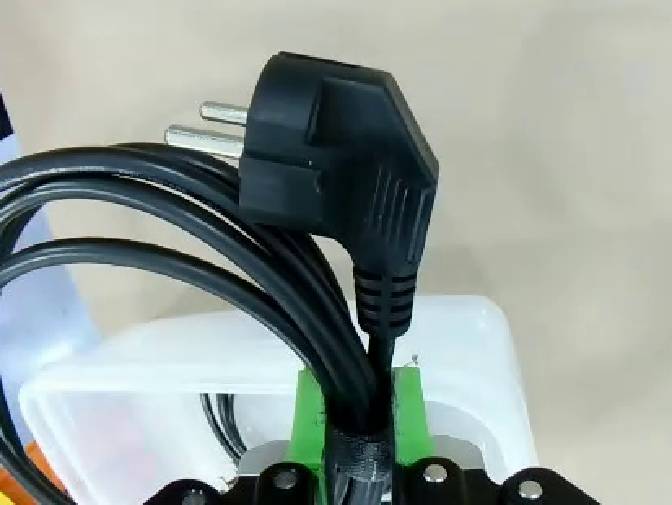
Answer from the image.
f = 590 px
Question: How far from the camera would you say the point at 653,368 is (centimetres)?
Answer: 31.1 centimetres

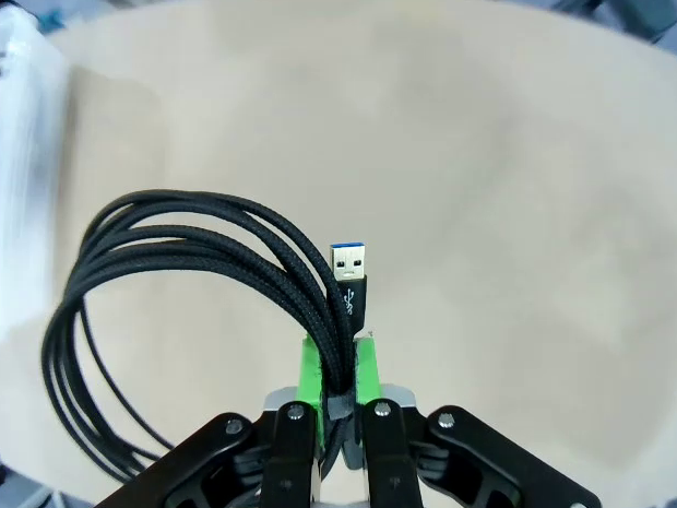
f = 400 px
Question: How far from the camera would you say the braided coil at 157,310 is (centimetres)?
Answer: 35.9 centimetres

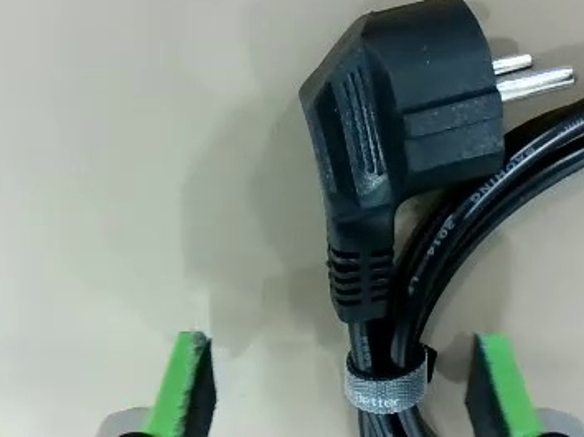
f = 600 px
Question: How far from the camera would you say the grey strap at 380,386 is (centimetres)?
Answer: 13.6 centimetres

